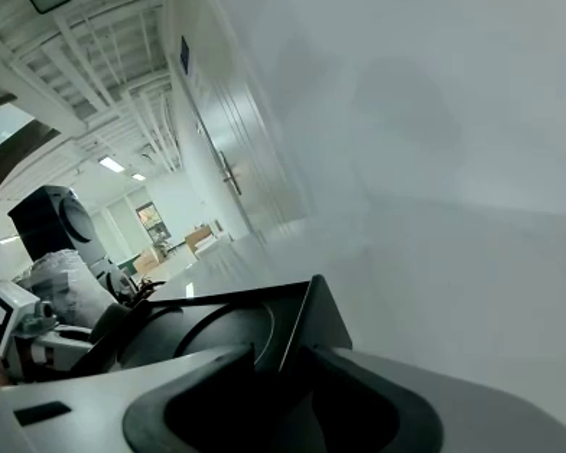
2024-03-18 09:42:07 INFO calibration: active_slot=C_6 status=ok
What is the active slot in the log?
The active slot is C_6.
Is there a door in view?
Yes, a white one.
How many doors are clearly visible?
There is one door clearly visible.
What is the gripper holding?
Nothing that can be clearly seen.
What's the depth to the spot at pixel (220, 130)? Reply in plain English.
Seen from the camera, the spot at pixel (220, 130) lies at a depth of 50.9 inches.
